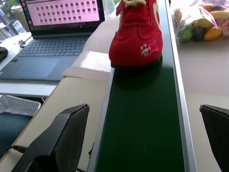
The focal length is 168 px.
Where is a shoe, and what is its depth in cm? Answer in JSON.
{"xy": [138, 36], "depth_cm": 18.1}
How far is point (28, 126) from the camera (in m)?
0.265
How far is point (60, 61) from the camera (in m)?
0.512
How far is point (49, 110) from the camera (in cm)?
28.4
